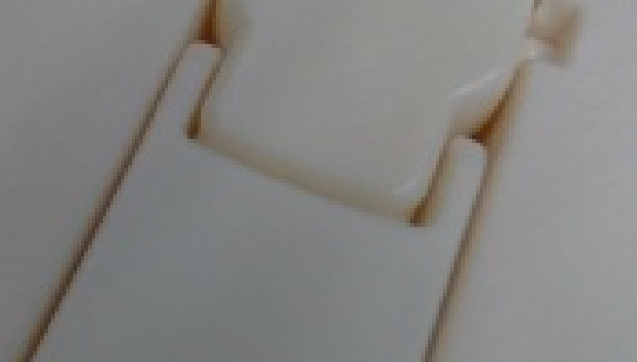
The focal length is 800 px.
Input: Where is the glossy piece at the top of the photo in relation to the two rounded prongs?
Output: Between the prongs
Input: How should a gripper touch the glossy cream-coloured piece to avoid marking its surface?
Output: Gently, with light pressure
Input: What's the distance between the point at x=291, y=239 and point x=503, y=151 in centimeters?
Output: Estimated: 1.9 cm.
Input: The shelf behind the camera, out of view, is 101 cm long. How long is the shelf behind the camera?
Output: The shelf is 101 cm long.
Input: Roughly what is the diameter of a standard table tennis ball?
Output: 40 mm
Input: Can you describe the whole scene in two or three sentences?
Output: This is a blurry close-up of pale, whitish surfaces with brownish lines along their edges. A grey-white strip with two rounded prongs runs up from the bottom, and a glossy cream-coloured piece is at the top. It isn't clear what the whole object is.
